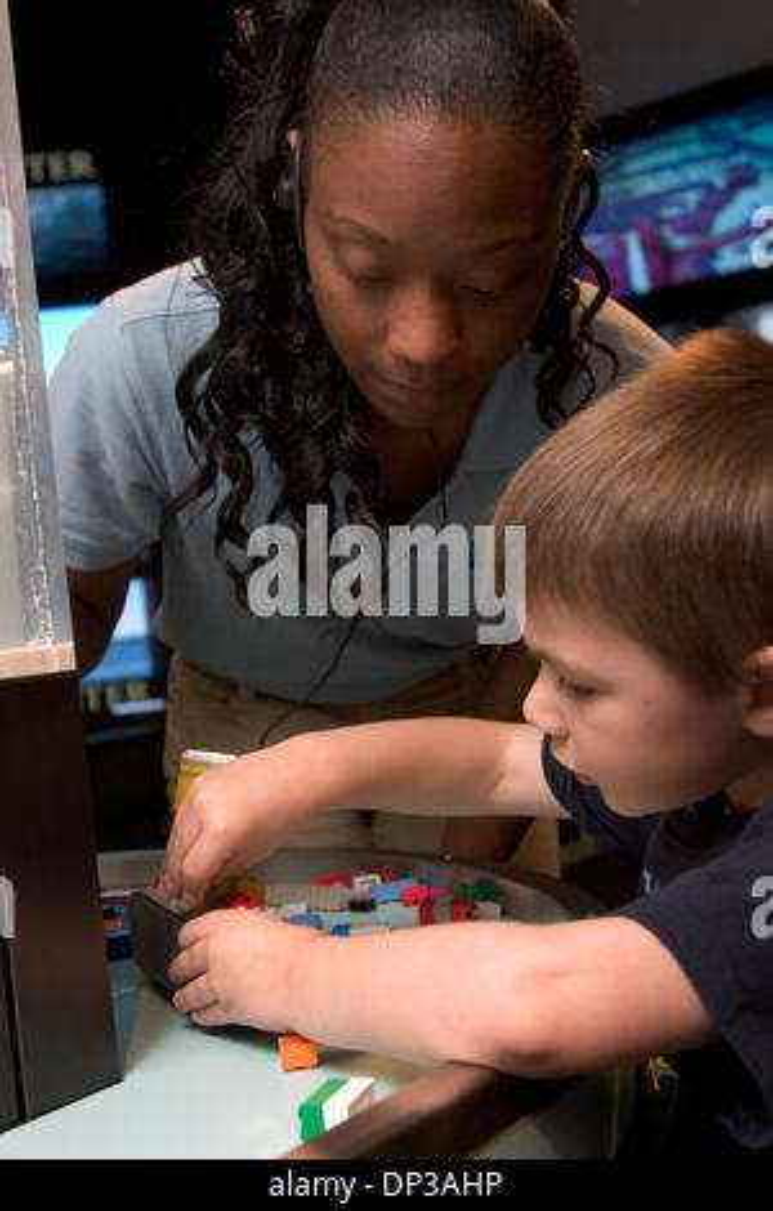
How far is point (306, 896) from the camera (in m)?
0.798
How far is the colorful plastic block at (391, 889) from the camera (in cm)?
78.8
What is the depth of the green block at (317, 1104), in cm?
51.2
